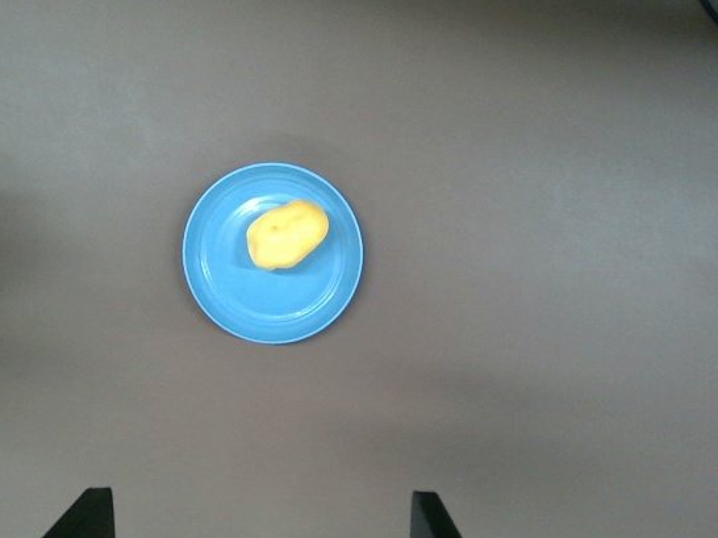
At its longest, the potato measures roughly 9.1 cm.
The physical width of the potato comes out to 6.1 cm.
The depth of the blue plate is 58.1 cm.
